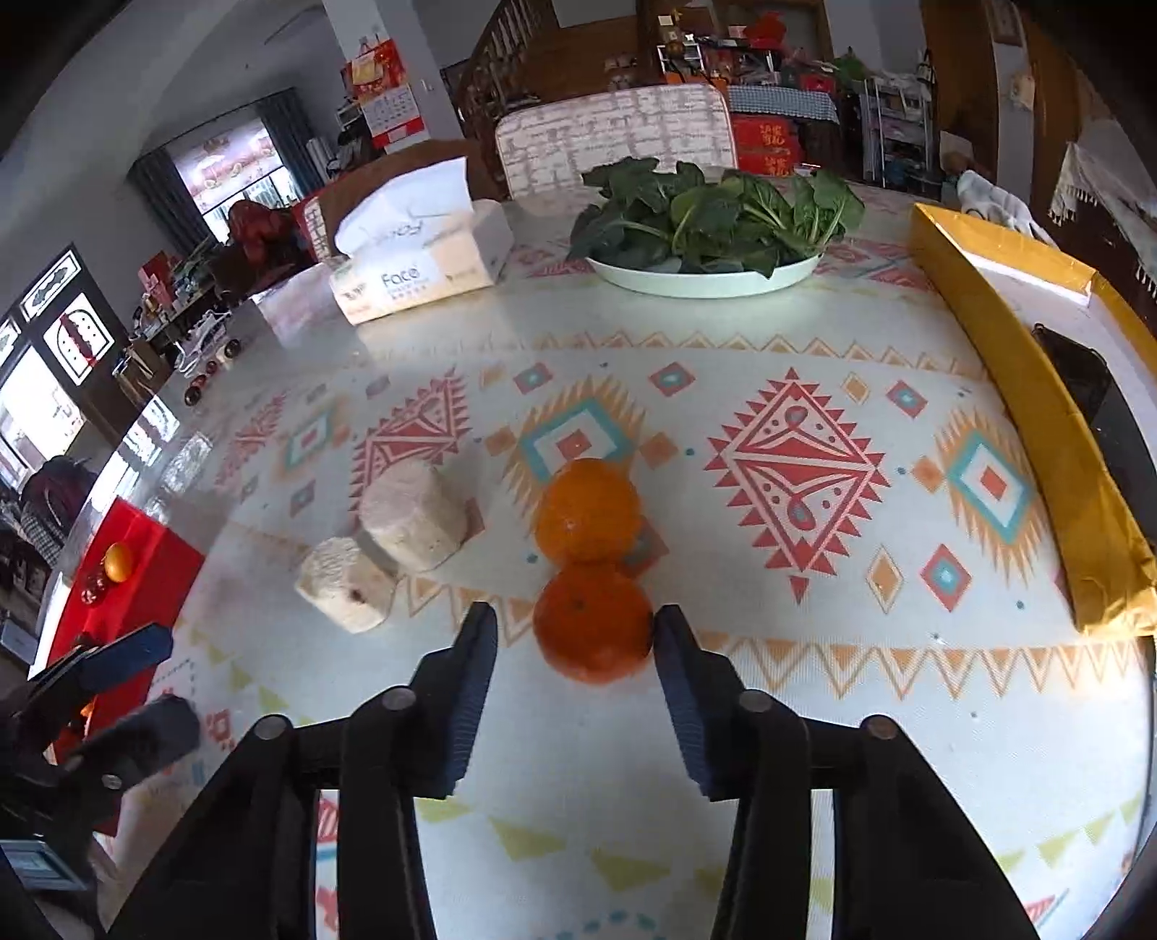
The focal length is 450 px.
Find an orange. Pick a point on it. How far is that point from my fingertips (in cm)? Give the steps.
Where the fingertips would meet: pixel (575, 621), depth ≈ 12.9 cm
Orange: pixel (592, 614), depth ≈ 11.0 cm
Forward = object depth - fingertip depth = 11.0 - 12.9 = -1.9 cm
Right of the fingertips ≈ 0.4 cm
Down from the fingertips ≈ -0.7 cm
Straight-line distance = sqrt(forward^2 + right^2 + down^2) = sqrt((-1.9)^2 + 0.4^2 + (-0.7)^2) = 2.1 cm
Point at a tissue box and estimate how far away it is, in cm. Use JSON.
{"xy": [383, 278], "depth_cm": 29.8}
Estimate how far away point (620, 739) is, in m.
0.114
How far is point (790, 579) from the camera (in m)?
0.129
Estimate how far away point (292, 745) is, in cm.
6.1
